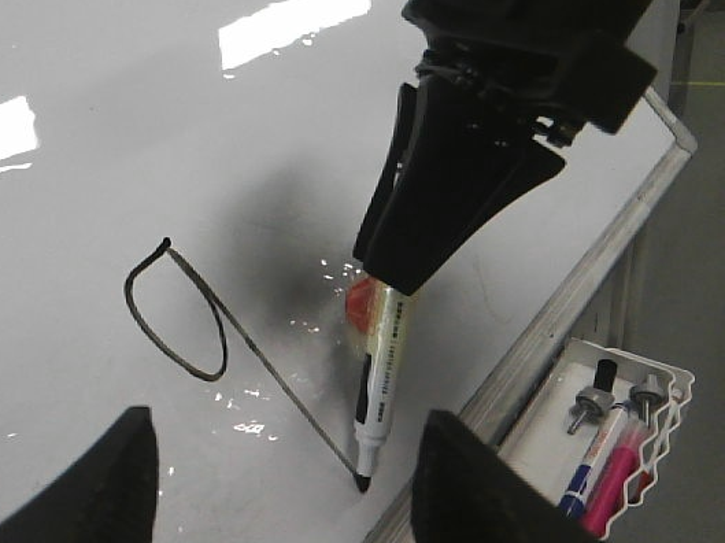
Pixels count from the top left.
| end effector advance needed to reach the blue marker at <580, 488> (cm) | 29.1 |
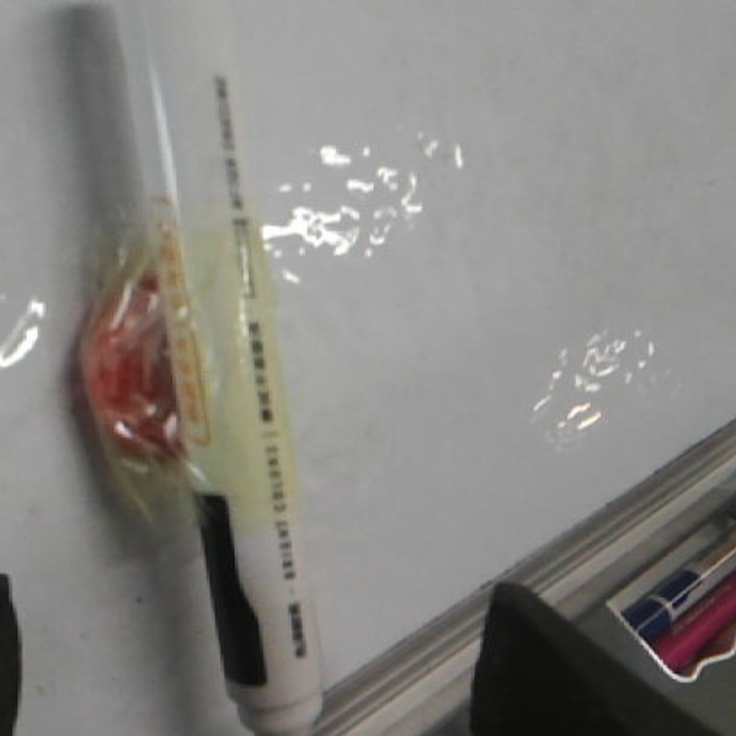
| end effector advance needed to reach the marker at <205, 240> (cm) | 2.6 |
